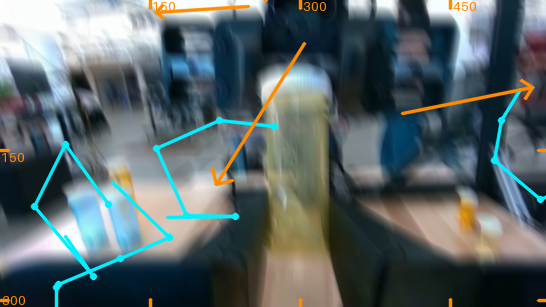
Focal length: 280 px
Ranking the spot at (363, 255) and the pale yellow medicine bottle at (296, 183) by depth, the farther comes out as the pale yellow medicine bottle at (296, 183).
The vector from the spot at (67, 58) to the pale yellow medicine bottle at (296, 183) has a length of 5.97 meters.
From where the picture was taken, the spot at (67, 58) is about 4.63 meters away.
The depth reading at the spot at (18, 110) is 3.16 meters.
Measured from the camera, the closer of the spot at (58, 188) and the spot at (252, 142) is the spot at (252, 142).
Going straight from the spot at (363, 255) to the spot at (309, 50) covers 0.14 meters.
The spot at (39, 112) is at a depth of 3.29 meters.
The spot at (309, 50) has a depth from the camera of 0.17 meters.
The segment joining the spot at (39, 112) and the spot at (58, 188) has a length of 1.12 meters.
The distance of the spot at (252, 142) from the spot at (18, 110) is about 3.06 meters.
